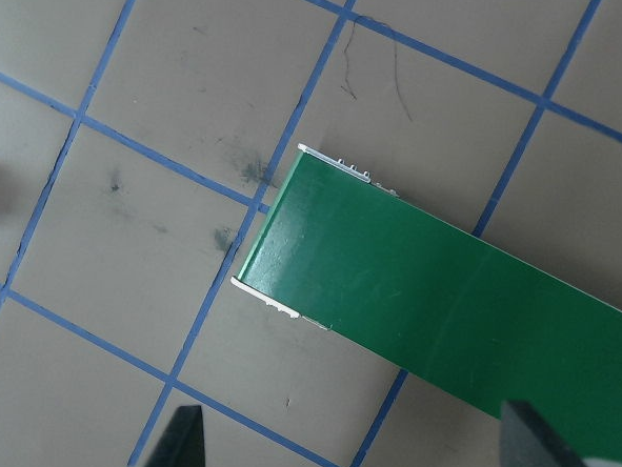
Q1. Need the camera-distance difference: the spot at (41, 171) minus the spot at (360, 186).
(A) 115 millimetres
(B) 75 millimetres
A1. A

Q2. Of the spot at (555, 397) and the spot at (248, 380), which sits deeper in the scene?
(A) the spot at (555, 397)
(B) the spot at (248, 380)
A2. B

Q3. How far is the spot at (602, 55) from where the picture was taken?
(A) 323 millimetres
(B) 199 millimetres
(C) 524 millimetres
A3. C

Q4. So how far away from us is the spot at (65, 115) in this picture?
(A) 595 millimetres
(B) 2360 millimetres
(C) 941 millimetres
(D) 1490 millimetres
A4. A

